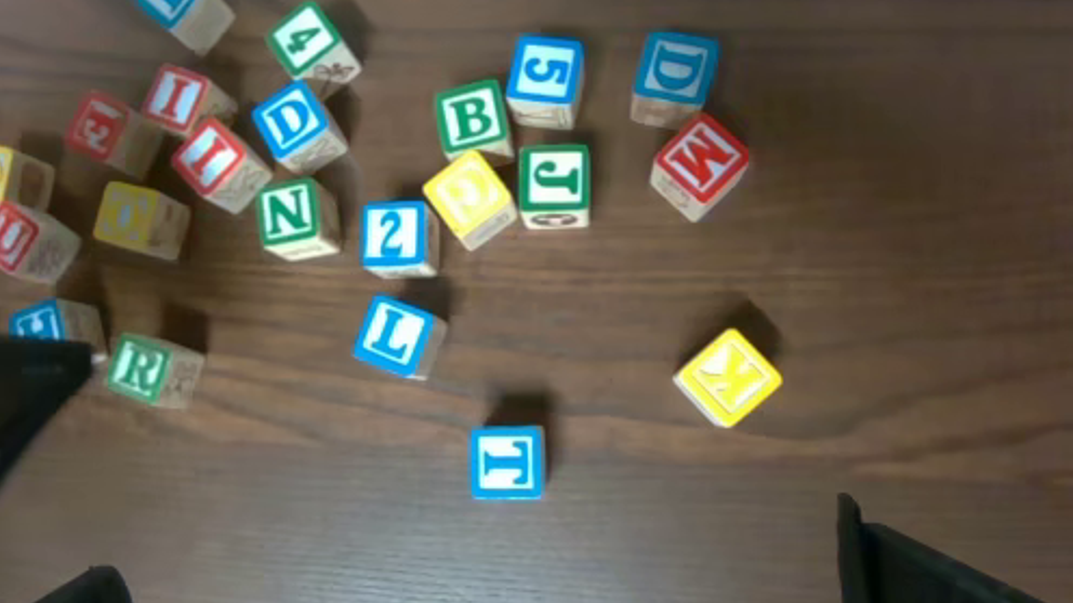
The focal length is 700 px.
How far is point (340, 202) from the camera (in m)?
0.359
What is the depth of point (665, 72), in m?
0.302
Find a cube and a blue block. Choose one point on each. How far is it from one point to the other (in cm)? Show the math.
Cube: at (401, 333), depth: about 31.5 cm
Blue block: at (676, 72), depth: about 30.2 cm
Offset across the image: about 16.4 cm
Depth offset = 31.5 - 30.2 = 1.3 cm
Distance = sqrt(offset across the image^2 + depth offset^2) = sqrt(16.4^2 + 1.3^2) = 16.5 cm
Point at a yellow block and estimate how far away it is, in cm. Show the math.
Location: (468, 193)
Edge pixels: (439, 214), (495, 172)
Size in pixels = sqrt((495 - 439)^2 + (214 - 172)^2) = 70 px
Actual size: about 3.1 cm
Distance from the camera = focal length * actual size / size in pixels = 700 * 3.1 / 70 = 31.0 cm
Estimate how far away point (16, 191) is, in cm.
36.9
